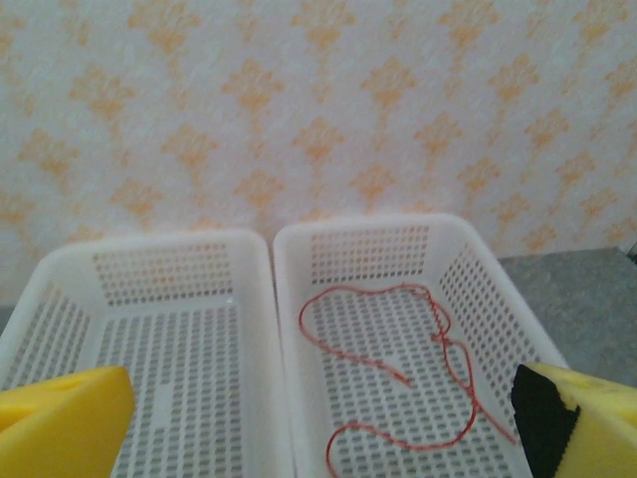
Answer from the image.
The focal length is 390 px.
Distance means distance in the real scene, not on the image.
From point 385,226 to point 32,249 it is 18 inches.
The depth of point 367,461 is 16 inches.
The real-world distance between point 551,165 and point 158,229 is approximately 20 inches.
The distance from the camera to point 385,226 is 21 inches.
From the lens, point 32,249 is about 19 inches away.
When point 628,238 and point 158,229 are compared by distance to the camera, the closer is point 158,229.
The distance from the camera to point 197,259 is 20 inches.
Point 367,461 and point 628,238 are 23 inches apart.
